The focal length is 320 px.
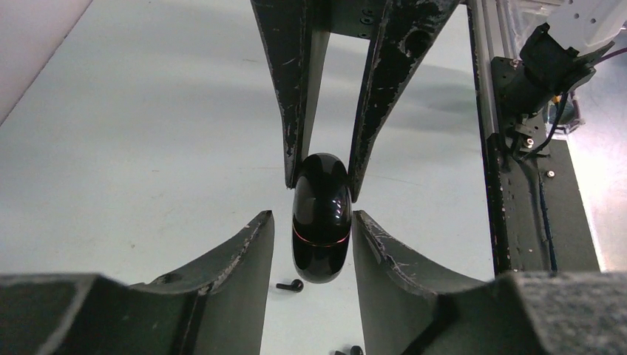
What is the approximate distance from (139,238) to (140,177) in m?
0.09

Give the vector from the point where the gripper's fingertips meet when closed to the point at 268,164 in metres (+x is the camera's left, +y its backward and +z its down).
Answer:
(0.066, -0.303, -0.038)

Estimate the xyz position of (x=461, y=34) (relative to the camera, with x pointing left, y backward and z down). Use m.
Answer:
(-0.280, -0.606, -0.276)

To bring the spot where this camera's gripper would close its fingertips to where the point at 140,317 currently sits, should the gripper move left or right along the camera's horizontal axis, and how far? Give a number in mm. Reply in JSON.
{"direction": "left", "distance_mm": 20}

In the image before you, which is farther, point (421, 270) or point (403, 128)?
point (403, 128)

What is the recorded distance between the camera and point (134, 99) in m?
0.49

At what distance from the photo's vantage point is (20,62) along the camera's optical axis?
468 millimetres

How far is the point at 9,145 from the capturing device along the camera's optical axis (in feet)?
1.44

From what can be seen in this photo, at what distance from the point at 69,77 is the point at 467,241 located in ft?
2.11

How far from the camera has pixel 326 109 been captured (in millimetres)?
502

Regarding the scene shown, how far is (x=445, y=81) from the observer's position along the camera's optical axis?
0.55 meters

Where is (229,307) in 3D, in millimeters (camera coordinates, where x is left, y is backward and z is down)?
(18, -67, 27)

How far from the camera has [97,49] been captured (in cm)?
52.8

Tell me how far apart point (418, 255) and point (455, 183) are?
40.8 centimetres

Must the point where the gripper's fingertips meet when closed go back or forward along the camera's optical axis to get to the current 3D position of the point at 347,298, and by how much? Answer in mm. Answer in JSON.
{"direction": "forward", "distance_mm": 230}

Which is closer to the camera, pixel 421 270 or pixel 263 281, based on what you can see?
pixel 421 270

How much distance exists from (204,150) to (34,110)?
26.3 cm

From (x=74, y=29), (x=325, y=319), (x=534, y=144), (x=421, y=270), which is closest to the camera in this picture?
(x=421, y=270)

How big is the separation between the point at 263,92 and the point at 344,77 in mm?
139

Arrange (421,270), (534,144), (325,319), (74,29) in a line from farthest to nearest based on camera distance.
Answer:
(74,29)
(534,144)
(325,319)
(421,270)

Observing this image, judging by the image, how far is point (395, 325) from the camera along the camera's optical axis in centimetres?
6.1

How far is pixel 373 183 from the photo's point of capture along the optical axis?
450 millimetres

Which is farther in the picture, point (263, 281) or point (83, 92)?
point (83, 92)

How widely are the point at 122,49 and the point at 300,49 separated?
558 mm

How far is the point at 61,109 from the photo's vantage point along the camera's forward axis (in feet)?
1.54

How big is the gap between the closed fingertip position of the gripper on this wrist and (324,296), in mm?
260

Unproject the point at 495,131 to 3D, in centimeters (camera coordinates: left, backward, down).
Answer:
(-28.3, -49.9, -7.4)
